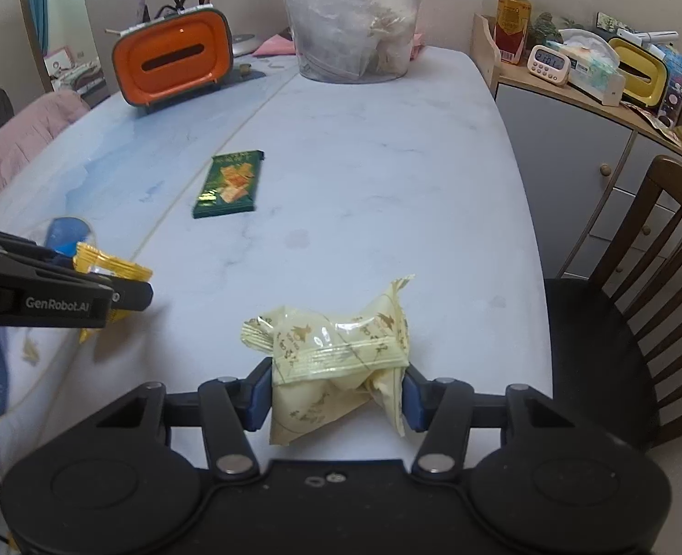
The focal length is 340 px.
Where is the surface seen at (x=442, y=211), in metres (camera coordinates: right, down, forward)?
(0.080, -0.052, 0.260)

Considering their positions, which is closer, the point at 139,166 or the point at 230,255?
the point at 230,255

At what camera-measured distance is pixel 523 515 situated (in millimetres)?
38

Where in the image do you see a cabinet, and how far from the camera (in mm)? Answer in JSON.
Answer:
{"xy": [574, 124], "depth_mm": 449}

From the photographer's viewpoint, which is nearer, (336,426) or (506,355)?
(336,426)

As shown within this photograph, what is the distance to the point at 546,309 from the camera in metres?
0.198

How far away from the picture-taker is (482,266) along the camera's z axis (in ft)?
0.733

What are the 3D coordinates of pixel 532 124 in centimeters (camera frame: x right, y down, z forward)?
(32.7, -26.3, 47.7)

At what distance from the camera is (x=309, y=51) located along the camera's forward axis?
438 millimetres

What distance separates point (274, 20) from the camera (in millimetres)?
709

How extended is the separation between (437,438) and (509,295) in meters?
0.171

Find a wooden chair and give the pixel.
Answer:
(642,294)

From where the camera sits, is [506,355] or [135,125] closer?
[506,355]

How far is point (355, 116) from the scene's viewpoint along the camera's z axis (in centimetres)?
37.5

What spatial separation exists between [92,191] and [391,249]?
34.2 centimetres

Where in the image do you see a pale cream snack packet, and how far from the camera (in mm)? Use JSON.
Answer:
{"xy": [339, 354], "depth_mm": 118}

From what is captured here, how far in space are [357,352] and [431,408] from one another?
0.035 meters

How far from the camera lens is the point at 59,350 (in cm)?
18.5

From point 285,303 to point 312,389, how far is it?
3.89 inches

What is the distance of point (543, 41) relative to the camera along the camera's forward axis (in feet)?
1.527
